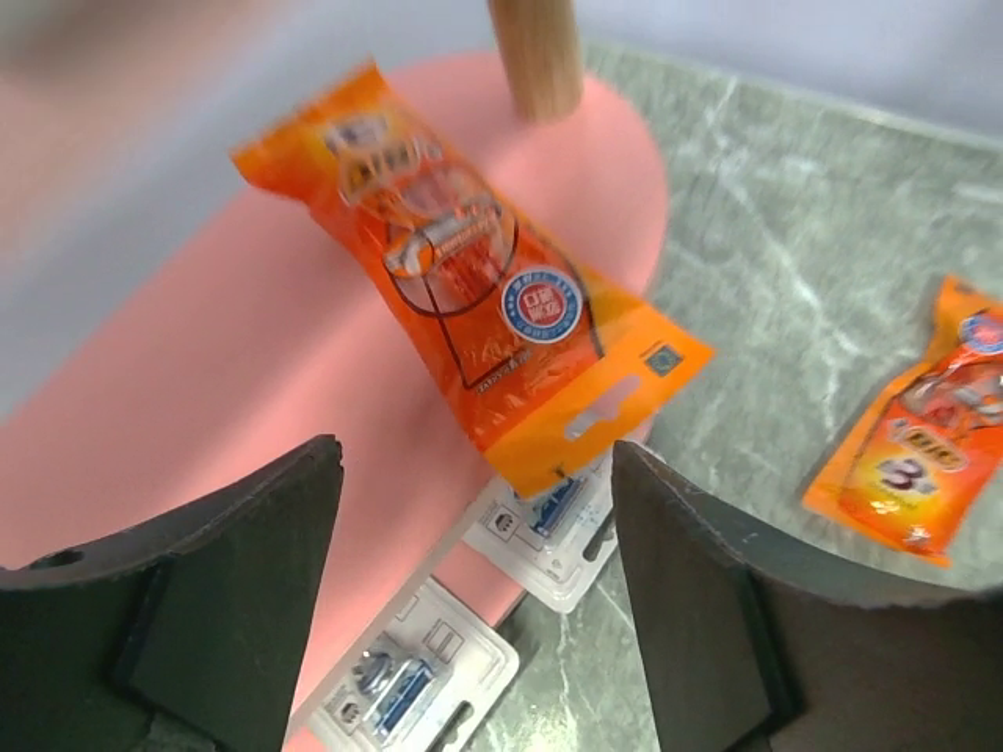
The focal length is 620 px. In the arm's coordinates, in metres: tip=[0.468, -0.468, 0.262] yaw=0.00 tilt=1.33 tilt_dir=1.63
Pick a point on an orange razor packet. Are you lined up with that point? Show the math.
Orange razor packet: pixel (911, 469)
Spot straight below the gripper: (506, 493)
Offset right in the image ≈ 0.185 m
Offset up in the image ≈ 0.054 m
Image right, in the arm's axes = (cos(yaw), sin(yaw)) = (cos(0.00), sin(0.00)) = (1.000, 0.000)
Image up, in the arm's axes = (-sin(yaw), cos(yaw)) = (0.000, 1.000)
Move = offset right × image right + offset up × image up = 0.185 × (1.000, 0.000) + 0.054 × (0.000, 1.000) = (0.185, 0.054) m
New position = tip + move = (0.468, -0.468) + (0.185, 0.054) = (0.653, -0.414) m
Length of the move = √(0.185² + 0.054²) = 0.193 m
Lined up (within 0.02 m)? 0.193 ≥ 0.02, so no
